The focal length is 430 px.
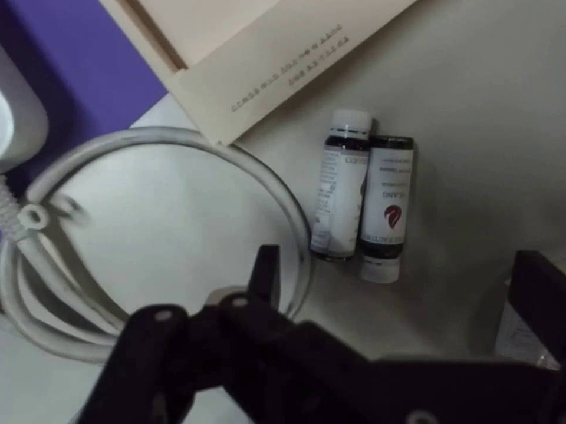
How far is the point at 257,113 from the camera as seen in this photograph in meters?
0.193

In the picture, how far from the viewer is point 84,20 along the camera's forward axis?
0.209m

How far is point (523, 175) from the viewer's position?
25.3 cm

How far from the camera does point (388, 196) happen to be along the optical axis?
0.218 metres

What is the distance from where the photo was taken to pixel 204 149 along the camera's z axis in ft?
0.735

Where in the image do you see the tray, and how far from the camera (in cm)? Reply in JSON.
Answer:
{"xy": [291, 68], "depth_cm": 19.2}

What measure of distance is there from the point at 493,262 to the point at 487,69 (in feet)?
0.382

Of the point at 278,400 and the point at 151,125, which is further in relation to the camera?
the point at 151,125

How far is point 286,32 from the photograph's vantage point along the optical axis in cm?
19.2

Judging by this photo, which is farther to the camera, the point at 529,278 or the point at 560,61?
the point at 560,61

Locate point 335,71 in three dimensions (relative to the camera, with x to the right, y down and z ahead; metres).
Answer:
(0.028, -0.075, 0.229)

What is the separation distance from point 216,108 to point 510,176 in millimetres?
179

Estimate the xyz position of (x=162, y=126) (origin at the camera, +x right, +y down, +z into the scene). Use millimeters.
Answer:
(-59, -42, 219)

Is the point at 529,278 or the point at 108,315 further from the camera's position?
the point at 108,315

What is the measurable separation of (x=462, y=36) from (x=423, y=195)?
9.0cm

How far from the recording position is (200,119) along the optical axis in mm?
190

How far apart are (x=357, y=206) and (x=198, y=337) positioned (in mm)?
128

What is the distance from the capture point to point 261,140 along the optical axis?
0.230 meters
